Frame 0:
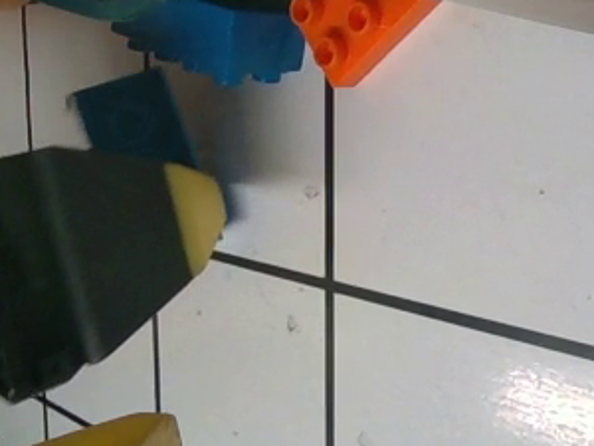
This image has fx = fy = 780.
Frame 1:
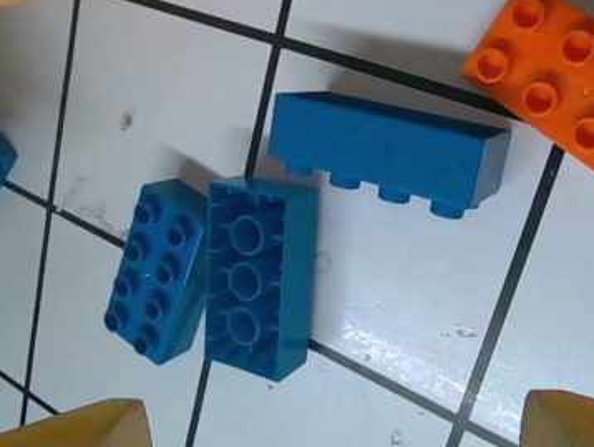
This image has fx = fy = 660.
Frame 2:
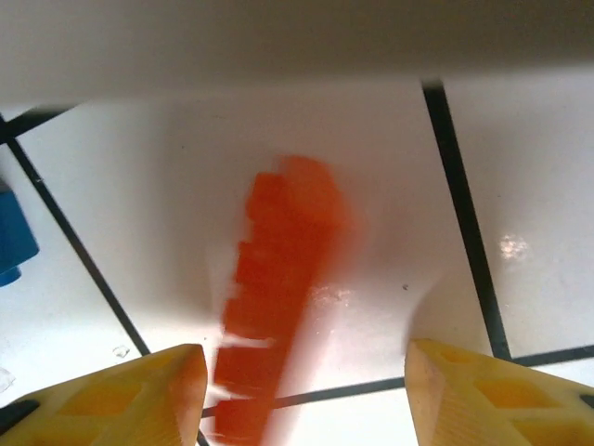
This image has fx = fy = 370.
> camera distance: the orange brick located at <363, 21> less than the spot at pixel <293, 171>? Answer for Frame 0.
Yes
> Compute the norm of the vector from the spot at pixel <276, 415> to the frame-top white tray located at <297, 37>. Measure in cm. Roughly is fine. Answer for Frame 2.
11 centimetres
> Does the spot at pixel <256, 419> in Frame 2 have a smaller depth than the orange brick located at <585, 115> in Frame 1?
Yes
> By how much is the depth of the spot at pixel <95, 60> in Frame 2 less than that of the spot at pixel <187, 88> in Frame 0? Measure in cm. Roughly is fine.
22 centimetres
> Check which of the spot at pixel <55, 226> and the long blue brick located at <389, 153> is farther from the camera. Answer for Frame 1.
The spot at pixel <55, 226>
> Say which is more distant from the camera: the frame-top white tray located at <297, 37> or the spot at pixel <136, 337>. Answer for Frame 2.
The spot at pixel <136, 337>
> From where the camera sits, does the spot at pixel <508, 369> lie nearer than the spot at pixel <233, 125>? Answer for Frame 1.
Yes
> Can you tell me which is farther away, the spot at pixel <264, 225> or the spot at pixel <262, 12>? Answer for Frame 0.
The spot at pixel <264, 225>
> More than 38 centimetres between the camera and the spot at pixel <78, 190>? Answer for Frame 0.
No
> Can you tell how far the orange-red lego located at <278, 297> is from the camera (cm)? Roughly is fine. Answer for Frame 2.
10 centimetres
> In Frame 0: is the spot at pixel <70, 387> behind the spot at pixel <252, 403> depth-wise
Yes
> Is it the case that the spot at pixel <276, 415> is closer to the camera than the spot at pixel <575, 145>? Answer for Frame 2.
No
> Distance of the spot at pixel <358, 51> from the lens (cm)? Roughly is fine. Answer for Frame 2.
7 centimetres
